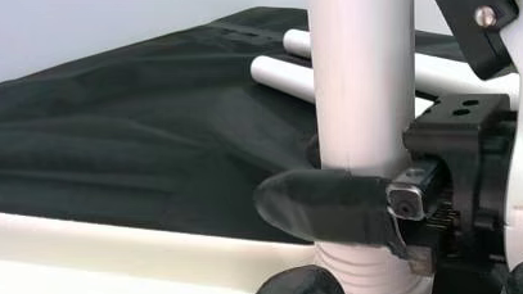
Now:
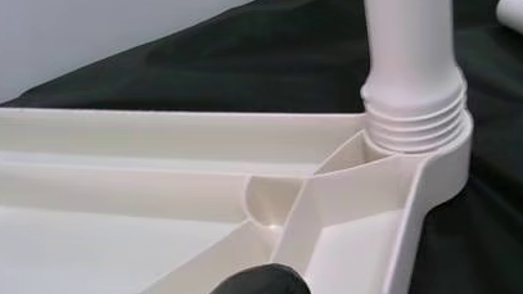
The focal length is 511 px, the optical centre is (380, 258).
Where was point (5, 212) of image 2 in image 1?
out of view
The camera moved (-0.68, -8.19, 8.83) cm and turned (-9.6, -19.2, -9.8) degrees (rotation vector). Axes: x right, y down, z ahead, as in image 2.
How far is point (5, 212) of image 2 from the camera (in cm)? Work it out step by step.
Match in image 1: out of view, so can't triangulate
Depth by eye ≈ 27.0 cm
